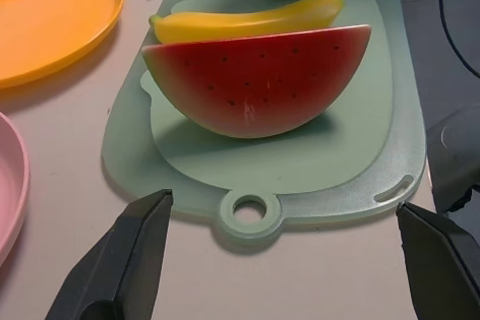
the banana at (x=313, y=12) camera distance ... 309 millimetres
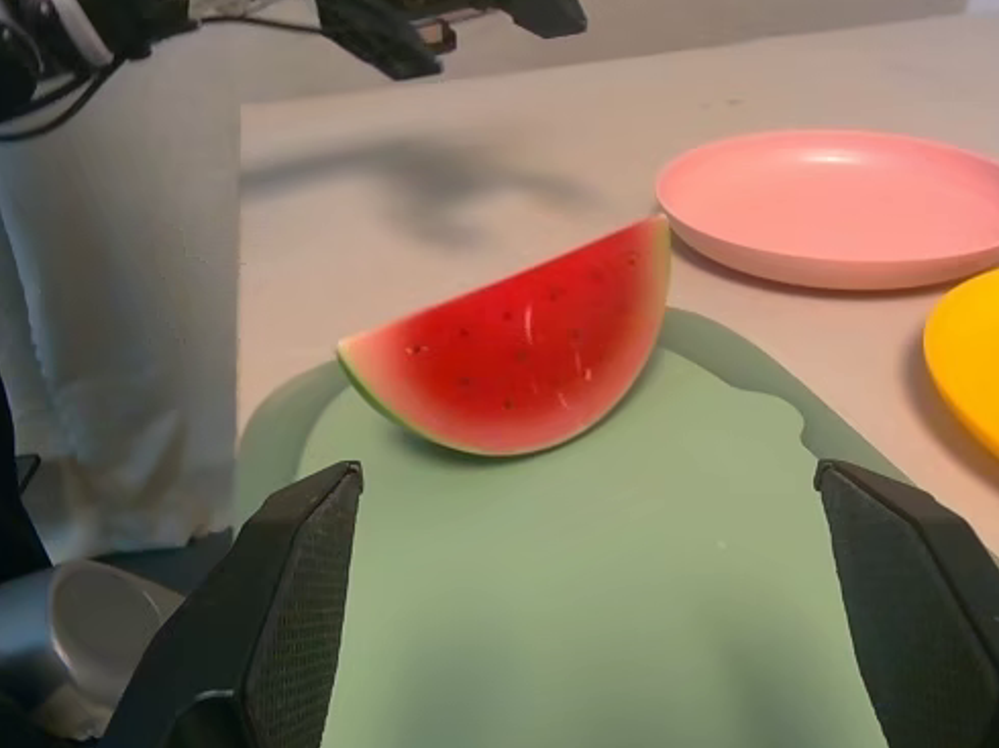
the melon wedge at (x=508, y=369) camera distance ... 264 millimetres
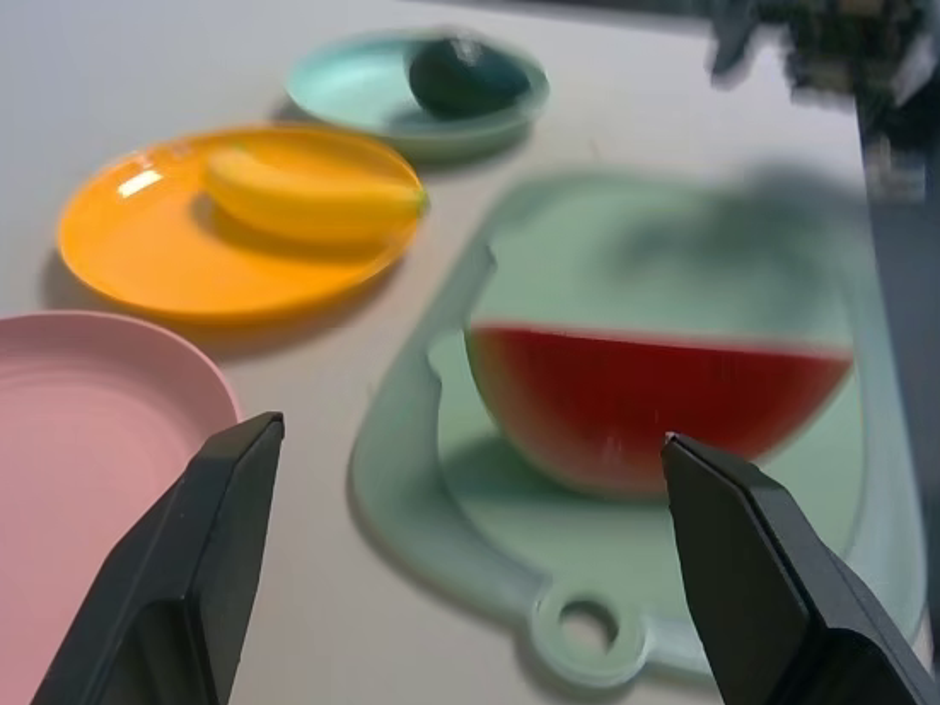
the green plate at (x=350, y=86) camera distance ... 523 millimetres
